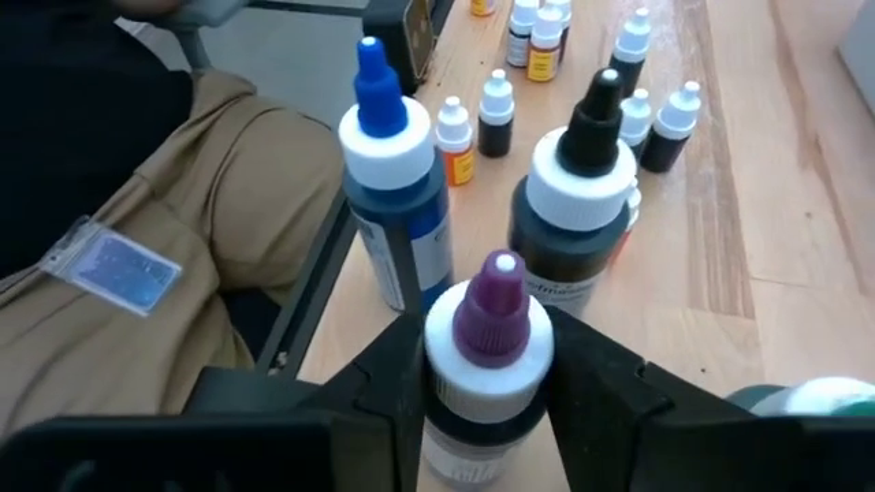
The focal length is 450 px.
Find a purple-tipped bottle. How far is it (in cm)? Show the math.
Pixel: (490, 321)
Edge pixels: (457, 308), (528, 308)
Size in the image = 528 - 457 = 71 px
Physical size: about 1.4 cm
Depth = focal length * physical size / size in the image = 450 * 1.4 / 71 = 8.9 cm
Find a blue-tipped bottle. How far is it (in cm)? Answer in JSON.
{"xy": [393, 176], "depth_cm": 13.0}
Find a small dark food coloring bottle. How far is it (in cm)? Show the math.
Pixel: (678, 114)
Edge pixels: (651, 170), (695, 82)
Size in the image = sqrt((695 - 651)^2 + (170 - 82)^2) = 98 px
Physical size: about 4.7 cm
Depth = focal length * physical size / size in the image = 450 * 4.7 / 98 = 21.6 cm
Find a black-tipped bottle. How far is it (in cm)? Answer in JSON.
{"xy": [569, 211], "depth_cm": 11.6}
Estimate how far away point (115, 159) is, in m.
0.46
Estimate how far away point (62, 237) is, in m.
0.43
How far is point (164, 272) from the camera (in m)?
0.45
